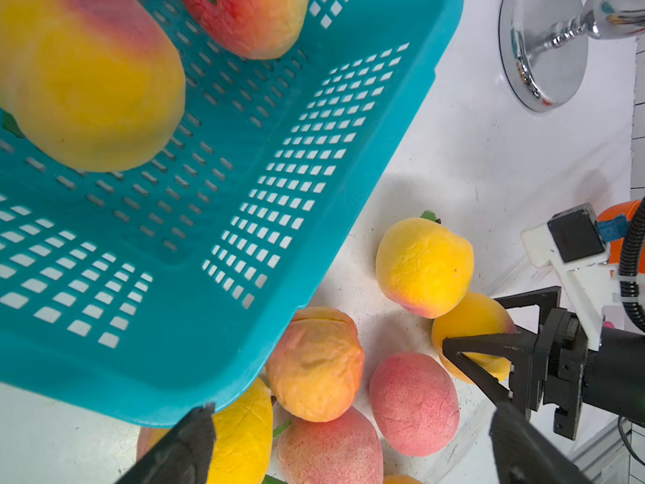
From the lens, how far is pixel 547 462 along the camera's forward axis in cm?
6.3

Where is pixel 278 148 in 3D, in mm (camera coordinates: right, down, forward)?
(-29, -61, 221)

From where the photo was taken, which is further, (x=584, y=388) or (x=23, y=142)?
(x=584, y=388)

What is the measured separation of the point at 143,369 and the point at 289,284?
2.48 inches

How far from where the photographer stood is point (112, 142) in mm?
148

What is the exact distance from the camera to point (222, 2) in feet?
0.545

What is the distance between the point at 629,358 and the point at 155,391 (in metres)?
0.283

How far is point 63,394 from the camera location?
0.366ft

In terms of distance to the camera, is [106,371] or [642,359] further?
[642,359]

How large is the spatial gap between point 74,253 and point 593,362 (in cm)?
32.7

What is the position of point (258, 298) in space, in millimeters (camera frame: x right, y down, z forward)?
(-28, 24, 146)

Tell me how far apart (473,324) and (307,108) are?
0.698ft

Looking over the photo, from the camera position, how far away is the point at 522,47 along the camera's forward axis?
32.6cm

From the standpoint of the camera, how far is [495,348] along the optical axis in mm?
234

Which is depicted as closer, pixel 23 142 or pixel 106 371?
pixel 106 371

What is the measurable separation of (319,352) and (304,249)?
0.275 ft

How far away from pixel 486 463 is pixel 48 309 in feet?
1.489

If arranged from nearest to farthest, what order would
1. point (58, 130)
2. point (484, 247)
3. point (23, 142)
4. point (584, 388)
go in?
point (58, 130), point (23, 142), point (584, 388), point (484, 247)

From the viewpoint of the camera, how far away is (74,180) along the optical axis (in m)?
0.191

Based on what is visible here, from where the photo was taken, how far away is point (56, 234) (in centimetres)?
17.0

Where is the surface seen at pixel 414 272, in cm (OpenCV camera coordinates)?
(6.9, 2.1, 23.1)

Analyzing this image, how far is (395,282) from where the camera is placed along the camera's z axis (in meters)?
0.240

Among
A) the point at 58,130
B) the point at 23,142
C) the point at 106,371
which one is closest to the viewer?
the point at 106,371
